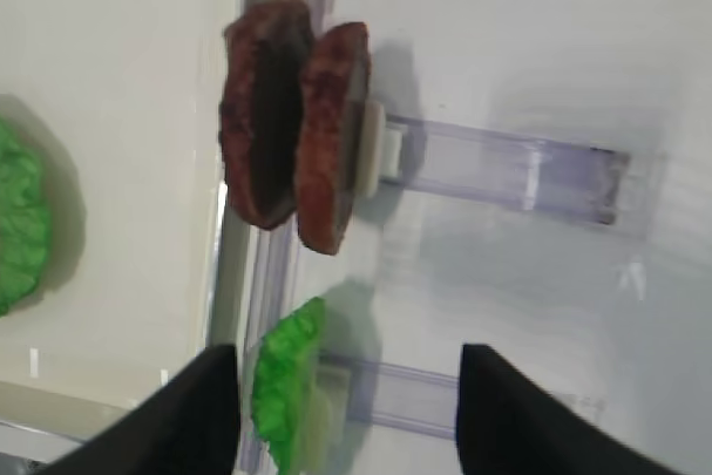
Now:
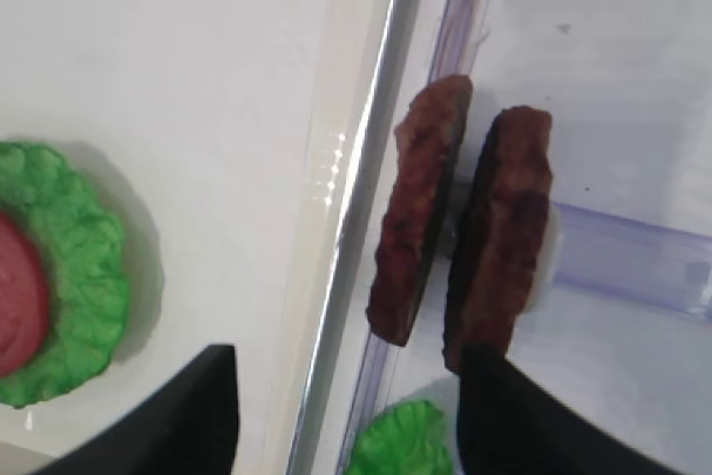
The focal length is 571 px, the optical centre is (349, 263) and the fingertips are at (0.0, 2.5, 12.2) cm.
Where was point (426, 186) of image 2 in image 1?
[244, 73]
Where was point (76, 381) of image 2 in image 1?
[10, 301]
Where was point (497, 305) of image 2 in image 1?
[314, 168]
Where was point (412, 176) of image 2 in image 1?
[233, 66]
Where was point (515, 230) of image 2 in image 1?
[317, 103]
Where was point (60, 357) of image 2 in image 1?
out of view
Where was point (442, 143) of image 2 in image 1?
[256, 37]
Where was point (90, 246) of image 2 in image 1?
[14, 180]
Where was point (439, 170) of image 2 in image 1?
[254, 59]
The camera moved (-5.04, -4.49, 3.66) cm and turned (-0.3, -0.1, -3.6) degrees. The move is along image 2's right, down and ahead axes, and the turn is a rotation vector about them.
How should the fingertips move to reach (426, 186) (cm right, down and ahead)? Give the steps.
In image 1: (244, 73)
Lens distortion: small
Corrected for the turn = (244, 73) rotated by (0.3, 0.1, 3.6) degrees = (257, 64)
Shift in x = 257 - 426 = -169 px
Pixels from centre = 257 - 349 = -92 px
Depth = (focal length · move right - pixels from centre · move ahead) / shift = (571 · (-5.04) - (-92) · 3.66) / (-169) = (-2877.84 - (-336.72)) / (-169) = -2541.12 / (-169) = 15.0 cm
Right of the camera = (x - centre x) · depth / focal length = (426 - 349) · 15.0 / 571 = 2.0 cm
Down from the camera = (y - centre y) · depth / focal length = (186 - 263) · 15.0 / 571 = -2.0 cm
Offset = (right, down, depth) - fingertips = (2.0, -2.0, 15.0) - (0.0, 2.5, 12.2) = (2.0, -4.5, 2.8) cm
Between the fingers? no
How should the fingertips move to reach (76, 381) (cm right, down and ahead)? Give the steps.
In image 1: (10, 301)
Lens distortion: small
Corrected for the turn = (10, 301) rotated by (0.3, 0.1, 3.6) degrees = (10, 277)
Shift in y = 277 - 381 = -104 px
Pixels from centre = 277 - 263 = 14 px
Depth = (focal length · move down - pixels from centre · move ahead) / shift = (571 · (-4.49) - 14 · 3.66) / (-104) = (-2563.79 - 51.24) / (-104) = -2615.03 / (-104) = 25.1 cm
Right of the camera = (x - centre x) · depth / focal length = (76 - 349) · 25.1 / 571 = -12.0 cm
Down from the camera = (y - centre y) · depth / focal length = (381 - 263) · 25.1 / 571 = 5.2 cm
Offset = (right, down, depth) - fingertips = (-12.0, 5.2, 25.1) - (0.0, 2.5, 12.2) = (-12.0, 2.7, 12.9) cm
Between the fingers? no
